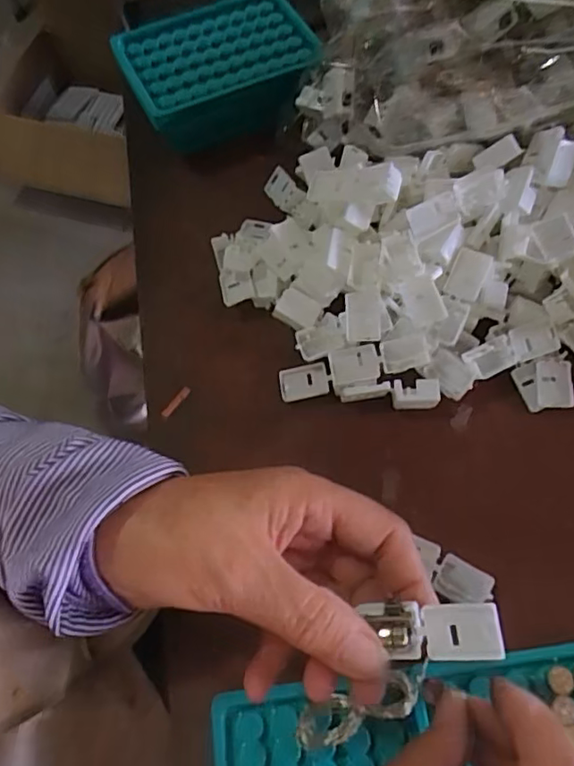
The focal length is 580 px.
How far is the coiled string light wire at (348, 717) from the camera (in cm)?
25.6
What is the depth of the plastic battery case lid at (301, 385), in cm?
33.7
